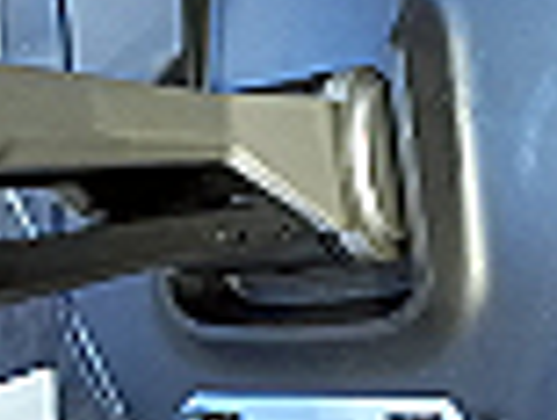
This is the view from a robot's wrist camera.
Range to point (191, 372)? Measure in inches. Reply in plain English. Answer: From where the picture was taken, point (191, 372) is about 20.5 in away.
camera to point (307, 54) distance pls
Measure in inches. Reply in plain English. Answer: The image puts point (307, 54) at a depth of 19.8 in.
What depth does the camera see point (358, 235) at? Measure in inches. Reply in plain English. Answer: Measured from the camera, point (358, 235) is 14.7 in away.
